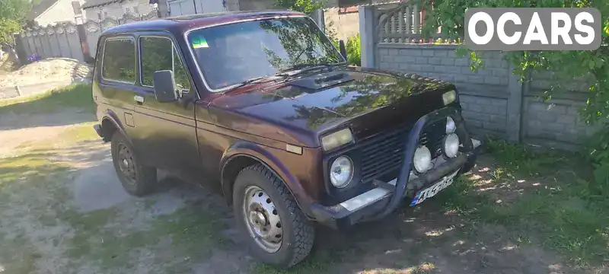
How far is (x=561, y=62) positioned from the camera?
140 inches

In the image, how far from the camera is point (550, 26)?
3783 mm

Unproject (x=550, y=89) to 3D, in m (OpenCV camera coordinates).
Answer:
(2.80, -0.54, 5.35)

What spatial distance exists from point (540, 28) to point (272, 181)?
2514mm

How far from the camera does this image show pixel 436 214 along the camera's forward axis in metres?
4.36

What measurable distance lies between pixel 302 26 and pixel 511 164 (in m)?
2.78

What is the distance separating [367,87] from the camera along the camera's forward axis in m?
3.83

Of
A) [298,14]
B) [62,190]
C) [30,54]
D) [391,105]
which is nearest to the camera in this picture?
[391,105]

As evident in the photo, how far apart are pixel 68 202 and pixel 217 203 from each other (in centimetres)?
199

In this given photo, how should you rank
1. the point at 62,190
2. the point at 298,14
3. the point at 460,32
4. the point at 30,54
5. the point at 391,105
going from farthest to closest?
the point at 30,54
the point at 62,190
the point at 298,14
the point at 460,32
the point at 391,105

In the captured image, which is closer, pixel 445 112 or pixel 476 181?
pixel 445 112

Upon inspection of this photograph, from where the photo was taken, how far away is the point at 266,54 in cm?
420

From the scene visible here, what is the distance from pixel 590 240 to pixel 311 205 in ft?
7.45

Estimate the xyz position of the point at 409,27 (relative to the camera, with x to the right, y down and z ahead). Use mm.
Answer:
(1522, -1600, 6828)

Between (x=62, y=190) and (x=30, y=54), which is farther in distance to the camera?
(x=30, y=54)

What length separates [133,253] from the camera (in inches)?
168

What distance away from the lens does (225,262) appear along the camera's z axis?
154 inches

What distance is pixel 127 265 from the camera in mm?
4066

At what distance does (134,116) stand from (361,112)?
270cm

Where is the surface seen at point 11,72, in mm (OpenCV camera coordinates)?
(-14309, -3136, 22891)

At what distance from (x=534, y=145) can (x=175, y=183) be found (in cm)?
442

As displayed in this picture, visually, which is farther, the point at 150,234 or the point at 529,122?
the point at 529,122

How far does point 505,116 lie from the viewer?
5.88 metres
